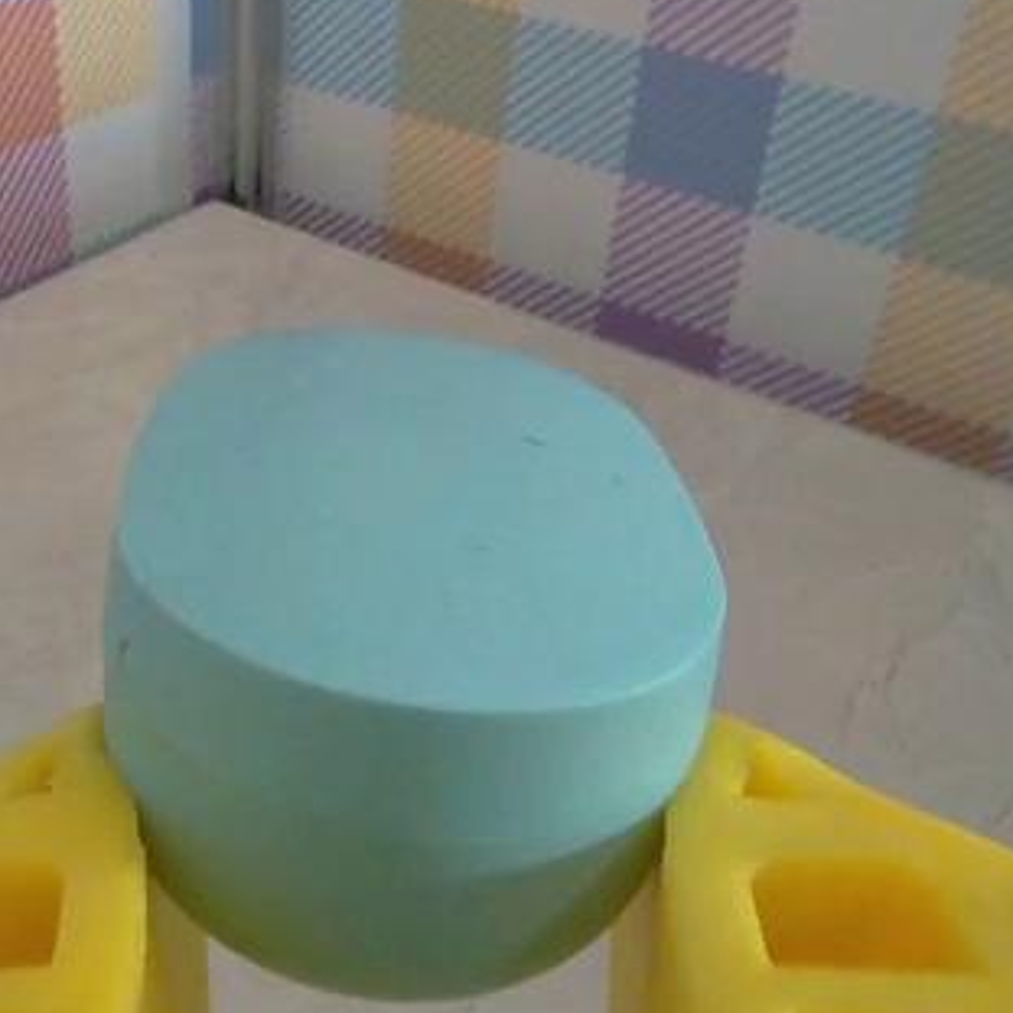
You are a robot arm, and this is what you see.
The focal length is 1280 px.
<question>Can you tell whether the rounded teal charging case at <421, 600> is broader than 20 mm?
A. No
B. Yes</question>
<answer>B</answer>
